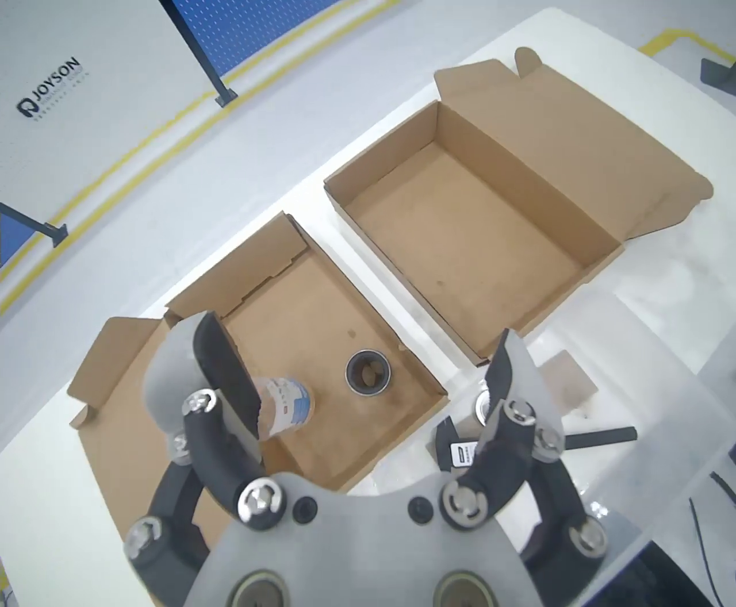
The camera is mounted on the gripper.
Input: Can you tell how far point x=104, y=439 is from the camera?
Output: 39.1cm
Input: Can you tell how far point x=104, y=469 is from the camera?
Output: 38.2cm
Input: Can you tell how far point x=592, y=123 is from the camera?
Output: 40.4cm
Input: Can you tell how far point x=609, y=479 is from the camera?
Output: 29.1cm
